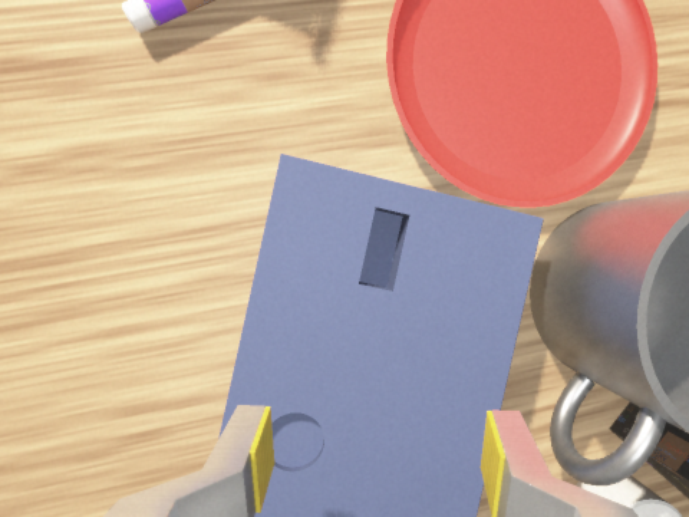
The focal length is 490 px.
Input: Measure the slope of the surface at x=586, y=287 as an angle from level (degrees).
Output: 89
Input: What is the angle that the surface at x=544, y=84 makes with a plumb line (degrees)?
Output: 90
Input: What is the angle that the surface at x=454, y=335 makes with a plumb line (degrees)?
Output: 90
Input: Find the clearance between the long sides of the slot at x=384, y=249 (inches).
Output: 0.6
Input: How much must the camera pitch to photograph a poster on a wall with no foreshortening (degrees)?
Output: 85
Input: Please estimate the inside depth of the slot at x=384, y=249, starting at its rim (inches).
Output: 0.6
